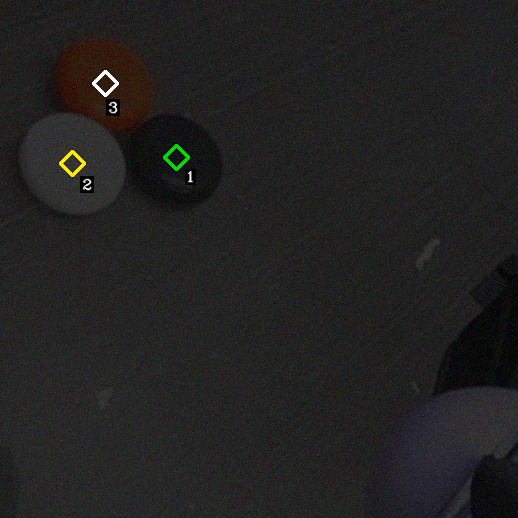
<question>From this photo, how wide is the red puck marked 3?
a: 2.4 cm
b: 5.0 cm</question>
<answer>b: 5.0 cm</answer>
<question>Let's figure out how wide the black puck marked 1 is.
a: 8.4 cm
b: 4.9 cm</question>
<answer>b: 4.9 cm</answer>
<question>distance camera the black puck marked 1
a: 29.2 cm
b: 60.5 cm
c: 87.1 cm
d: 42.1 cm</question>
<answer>d: 42.1 cm</answer>
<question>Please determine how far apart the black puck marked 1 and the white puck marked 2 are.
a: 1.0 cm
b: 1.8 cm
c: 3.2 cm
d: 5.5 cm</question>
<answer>d: 5.5 cm</answer>
